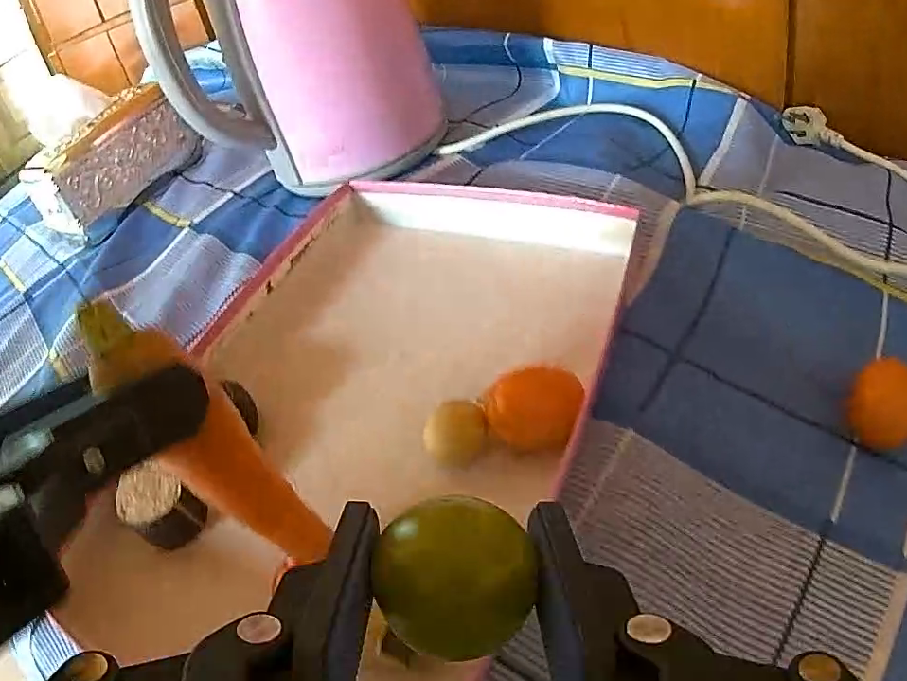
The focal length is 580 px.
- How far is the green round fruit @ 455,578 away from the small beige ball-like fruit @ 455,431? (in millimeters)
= 126
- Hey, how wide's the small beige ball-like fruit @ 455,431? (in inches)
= 1.0
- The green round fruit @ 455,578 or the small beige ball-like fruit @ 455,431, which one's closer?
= green round fruit
